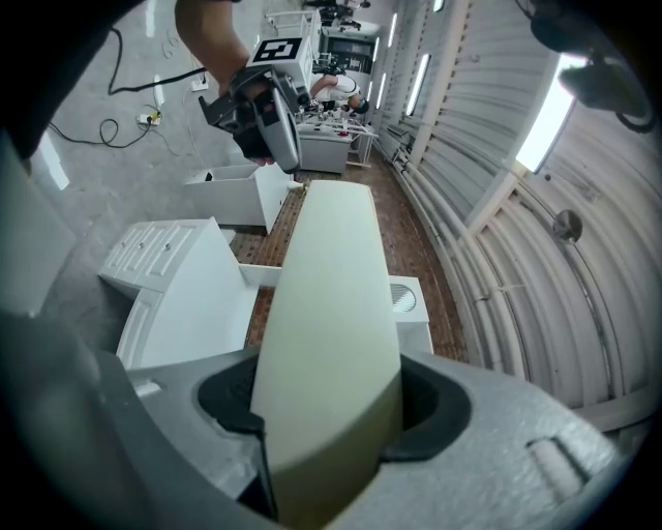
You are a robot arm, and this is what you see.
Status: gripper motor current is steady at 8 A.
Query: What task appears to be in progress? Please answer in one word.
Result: Gripping
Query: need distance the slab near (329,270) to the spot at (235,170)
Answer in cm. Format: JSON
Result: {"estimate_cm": 175}
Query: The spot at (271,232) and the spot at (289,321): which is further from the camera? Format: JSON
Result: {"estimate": "spot at (271,232)"}
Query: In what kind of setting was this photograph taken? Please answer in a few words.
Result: An indoor workshop-like space
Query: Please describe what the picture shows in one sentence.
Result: A gripper holds a long, pale, flat object above white furniture, while a person's hand holds another gripper device nearby in a room with corrugated white walls.
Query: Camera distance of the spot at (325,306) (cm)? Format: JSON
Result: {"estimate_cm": 9}
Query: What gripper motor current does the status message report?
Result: The reported gripper motor current is 8 A.
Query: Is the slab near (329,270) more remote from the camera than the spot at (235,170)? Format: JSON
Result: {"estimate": false}
